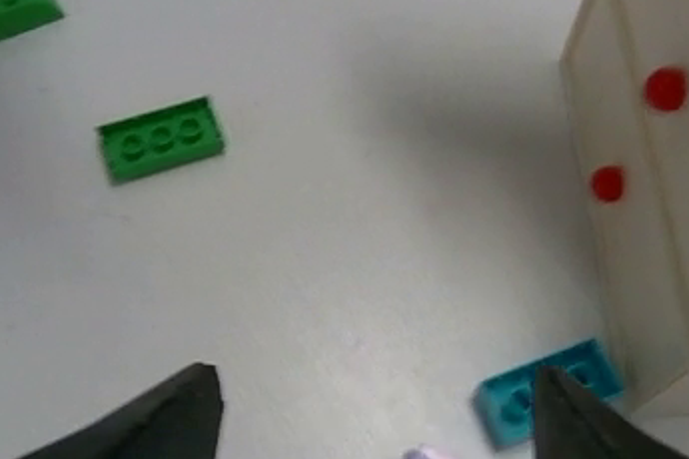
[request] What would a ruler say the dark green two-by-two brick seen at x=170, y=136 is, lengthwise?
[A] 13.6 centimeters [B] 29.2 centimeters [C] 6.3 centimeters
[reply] [C] 6.3 centimeters
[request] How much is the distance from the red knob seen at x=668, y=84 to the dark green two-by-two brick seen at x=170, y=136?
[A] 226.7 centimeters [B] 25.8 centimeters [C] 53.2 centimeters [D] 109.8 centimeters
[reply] [B] 25.8 centimeters
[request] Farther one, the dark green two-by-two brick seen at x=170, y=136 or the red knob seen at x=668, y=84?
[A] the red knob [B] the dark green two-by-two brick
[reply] [B] the dark green two-by-two brick
